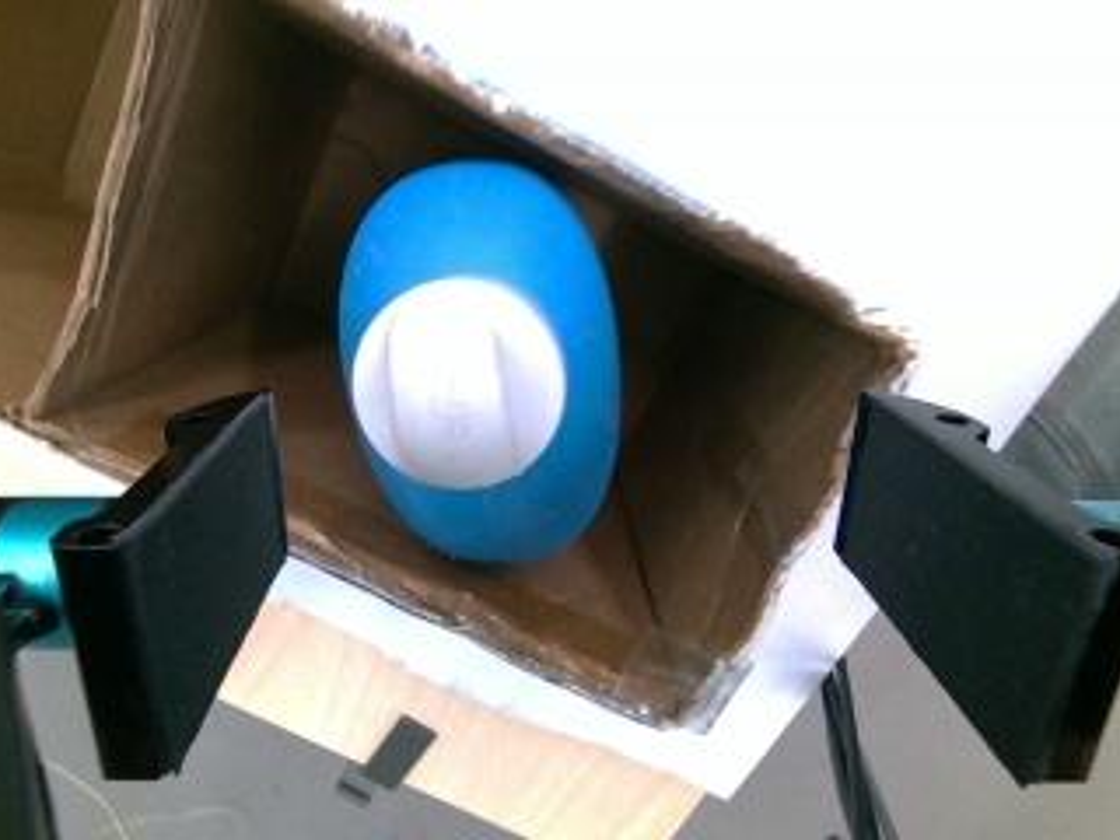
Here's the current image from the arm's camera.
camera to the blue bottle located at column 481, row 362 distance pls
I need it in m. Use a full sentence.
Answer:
Along the camera's viewing axis, the blue bottle located at column 481, row 362 is 0.107 m out.
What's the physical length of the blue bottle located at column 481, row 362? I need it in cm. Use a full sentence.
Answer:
Measured end to end, the blue bottle located at column 481, row 362 is approximately 7.8 cm.
